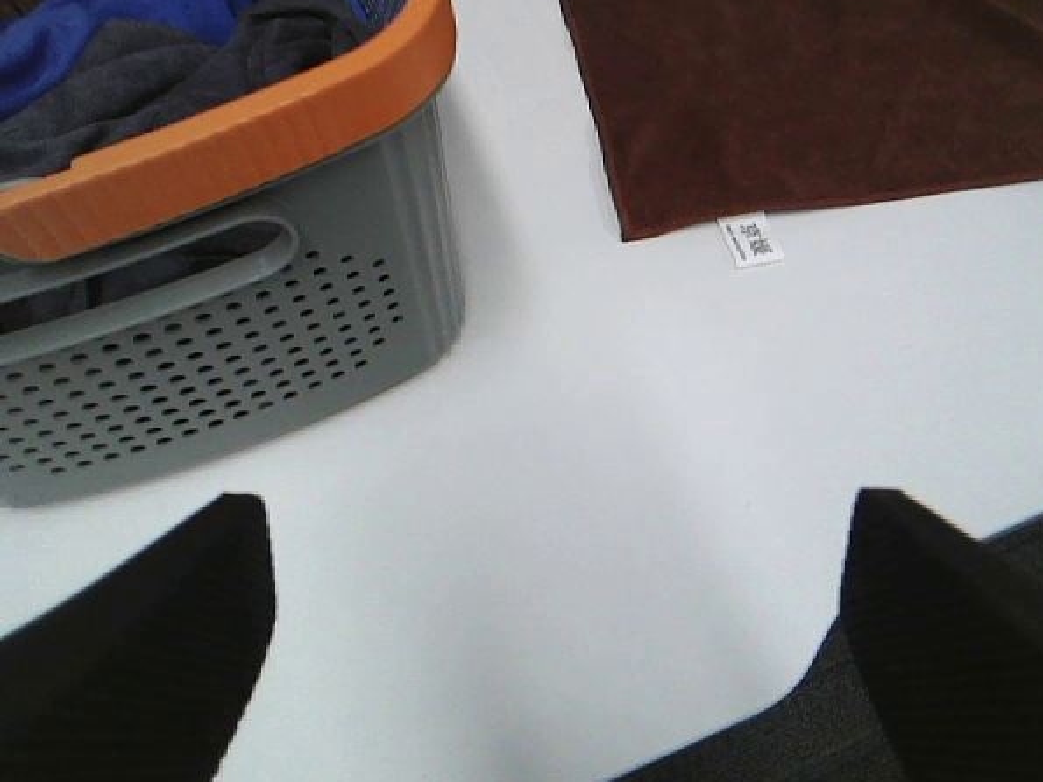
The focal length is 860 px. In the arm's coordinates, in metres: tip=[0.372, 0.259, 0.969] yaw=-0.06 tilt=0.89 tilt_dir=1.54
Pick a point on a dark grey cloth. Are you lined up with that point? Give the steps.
Dark grey cloth: at (146, 76)
Spot straight below the gripper: (565, 728)
Gap right in the image ~ -0.192 m
Gap up in the image ~ 0.269 m
Image right, in the arm's axes = (cos(yaw), sin(yaw)) = (cos(-0.06), sin(-0.06)) = (0.998, -0.060)
Image up, in the arm's axes = (-sin(yaw), cos(yaw)) = (0.060, 0.998)
Move = gap right * image right + gap up * image up = -0.192 * (0.998, -0.060) + 0.269 * (0.060, 0.998) = (-0.175, 0.280) m
Target = tip + move = (0.372, 0.259) + (-0.175, 0.280) = (0.197, 0.539) m
Distance to move = sqrt((-0.175)**2 + 0.280**2) = 0.330 m
Lined up (within 0.02 m)? 0.330 >= 0.02, so no
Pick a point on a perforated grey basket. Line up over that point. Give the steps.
Perforated grey basket: at (177, 374)
Spot straight below the gripper: (565, 728)
Gap right in the image ~ -0.142 m
Gap up in the image ~ 0.112 m
Image right, in the arm's axes = (cos(yaw), sin(yaw)) = (cos(-0.06), sin(-0.06)) = (0.998, -0.060)
Image up, in the arm's axes = (-sin(yaw), cos(yaw)) = (0.060, 0.998)
Move = gap right * image right + gap up * image up = -0.142 * (0.998, -0.060) + 0.112 * (0.060, 0.998) = (-0.135, 0.120) m
Target = tip + move = (0.372, 0.259) + (-0.135, 0.120) = (0.237, 0.379) m
Distance to move = sqrt((-0.135)**2 + 0.120**2) = 0.181 m
Lined up already (within 0.02 m)? 0.181 >= 0.02, so no
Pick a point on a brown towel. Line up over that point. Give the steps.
Brown towel: at (765, 76)
Spot straight below the gripper: (565, 728)
Gap right in the image ~ 0.119 m
Gap up in the image ~ 0.351 m
Image right, in the arm's axes = (cos(yaw), sin(yaw)) = (cos(-0.06), sin(-0.06)) = (0.998, -0.060)
Image up, in the arm's axes = (-sin(yaw), cos(yaw)) = (0.060, 0.998)
Move = gap right * image right + gap up * image up = 0.119 * (0.998, -0.060) + 0.351 * (0.060, 0.998) = (0.140, 0.343) m
Target = tip + move = (0.372, 0.259) + (0.140, 0.343) = (0.512, 0.602) m
Distance to move = sqrt(0.140**2 + 0.343**2) = 0.370 m
Lined up already (within 0.02 m)? 0.370 >= 0.02, so no
